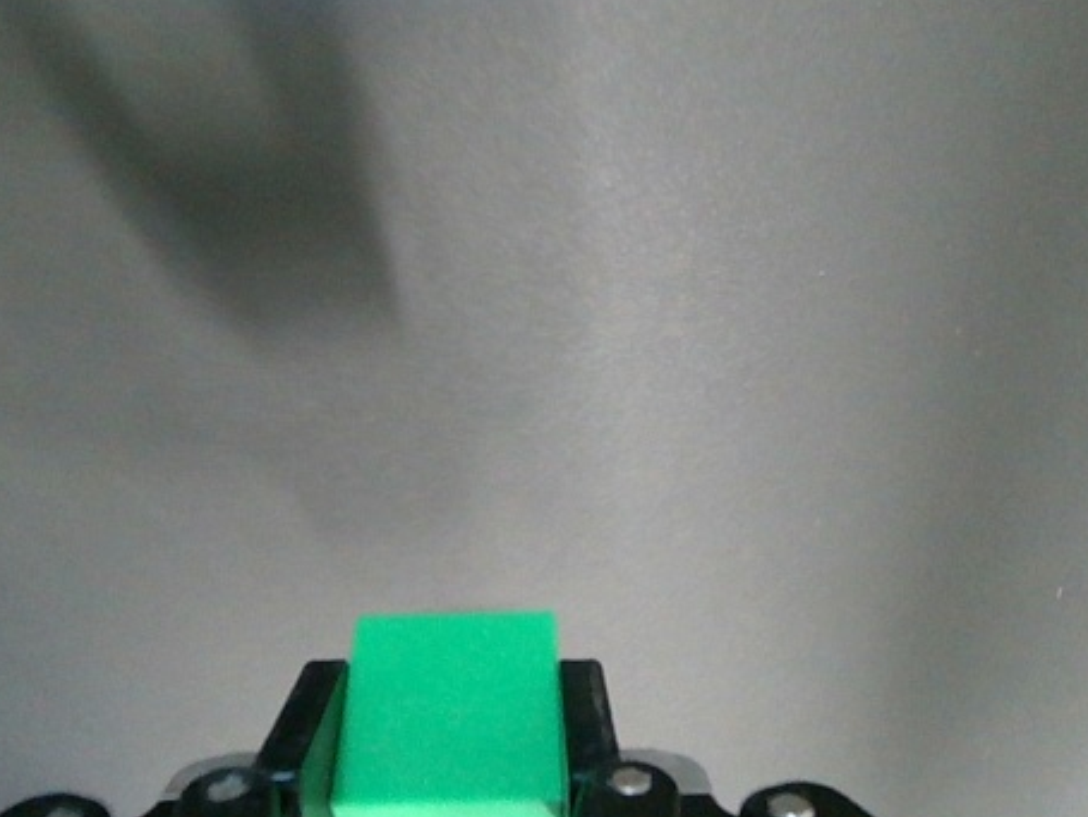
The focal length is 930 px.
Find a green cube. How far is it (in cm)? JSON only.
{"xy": [449, 765], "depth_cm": 13.4}
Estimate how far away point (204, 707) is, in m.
0.301
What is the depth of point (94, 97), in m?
0.169
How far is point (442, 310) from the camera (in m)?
0.208
